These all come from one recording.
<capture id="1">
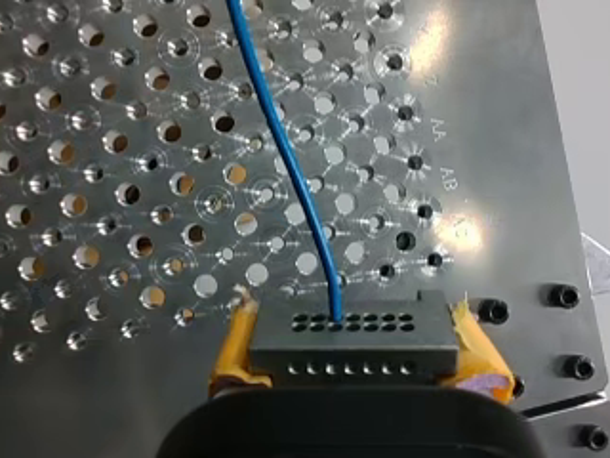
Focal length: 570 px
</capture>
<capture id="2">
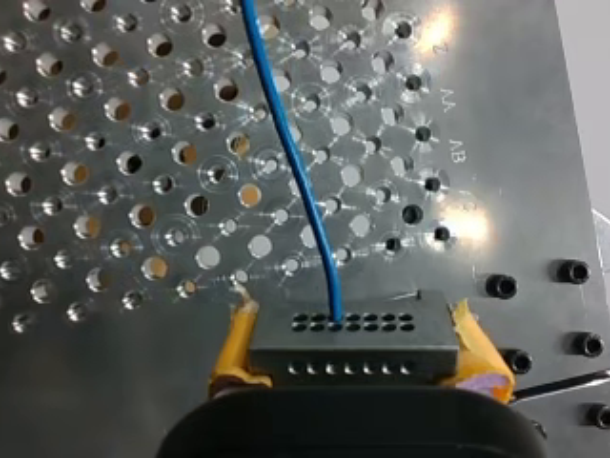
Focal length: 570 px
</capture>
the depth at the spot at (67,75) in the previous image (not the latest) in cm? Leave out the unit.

22

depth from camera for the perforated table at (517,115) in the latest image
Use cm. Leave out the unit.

22

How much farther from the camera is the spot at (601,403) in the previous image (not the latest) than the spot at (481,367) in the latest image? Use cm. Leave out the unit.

13

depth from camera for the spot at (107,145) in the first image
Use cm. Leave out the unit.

22

